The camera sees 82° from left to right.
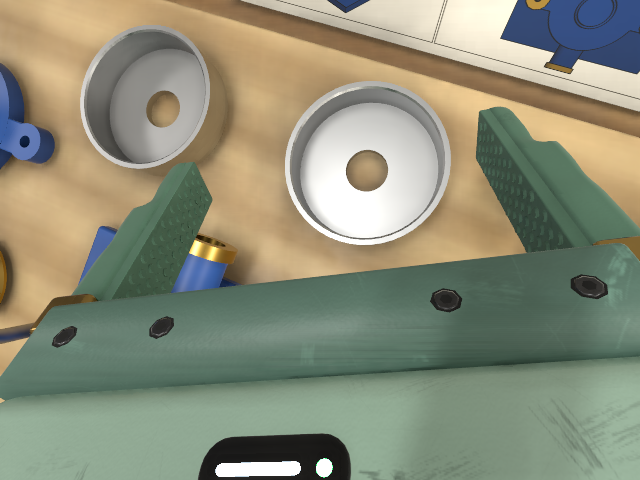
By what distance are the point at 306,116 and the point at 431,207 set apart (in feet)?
0.300

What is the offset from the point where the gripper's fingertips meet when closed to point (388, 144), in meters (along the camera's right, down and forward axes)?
(0.039, -0.028, 0.085)

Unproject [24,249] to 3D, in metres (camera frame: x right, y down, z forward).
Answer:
(-0.234, 0.008, 0.293)

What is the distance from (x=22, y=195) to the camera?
0.295 meters

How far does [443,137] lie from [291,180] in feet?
0.297

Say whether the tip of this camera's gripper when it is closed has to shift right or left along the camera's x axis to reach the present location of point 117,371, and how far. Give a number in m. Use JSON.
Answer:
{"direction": "left", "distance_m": 0.039}

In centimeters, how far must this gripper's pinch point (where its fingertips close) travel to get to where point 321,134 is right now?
10.1

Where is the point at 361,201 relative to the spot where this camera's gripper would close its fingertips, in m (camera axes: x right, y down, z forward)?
(0.022, 0.008, 0.088)

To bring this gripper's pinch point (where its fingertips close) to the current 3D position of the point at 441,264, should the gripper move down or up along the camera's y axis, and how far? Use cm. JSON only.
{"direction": "down", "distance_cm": 3.7}

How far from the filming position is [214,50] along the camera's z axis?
26.7cm

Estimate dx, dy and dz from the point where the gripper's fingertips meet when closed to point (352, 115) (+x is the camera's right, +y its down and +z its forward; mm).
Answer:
(16, -48, 90)

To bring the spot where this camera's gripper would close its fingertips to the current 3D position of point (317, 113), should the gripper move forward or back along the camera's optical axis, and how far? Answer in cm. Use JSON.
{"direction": "forward", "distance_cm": 7.8}

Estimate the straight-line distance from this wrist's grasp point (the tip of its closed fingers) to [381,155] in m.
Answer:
0.097

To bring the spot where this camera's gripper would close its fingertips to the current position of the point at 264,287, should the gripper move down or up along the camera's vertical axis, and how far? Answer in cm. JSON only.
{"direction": "down", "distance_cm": 4.1}

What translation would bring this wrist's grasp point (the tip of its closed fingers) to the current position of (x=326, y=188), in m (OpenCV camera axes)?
(-0.001, -0.001, 0.092)

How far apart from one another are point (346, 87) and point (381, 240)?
0.093m

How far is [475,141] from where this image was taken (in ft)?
0.759

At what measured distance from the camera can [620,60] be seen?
204 millimetres

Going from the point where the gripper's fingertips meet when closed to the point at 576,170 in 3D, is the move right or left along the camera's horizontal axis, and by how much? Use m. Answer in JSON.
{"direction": "right", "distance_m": 0.062}

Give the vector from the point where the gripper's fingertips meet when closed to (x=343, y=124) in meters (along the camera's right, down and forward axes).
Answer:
(0.011, -0.043, 0.091)
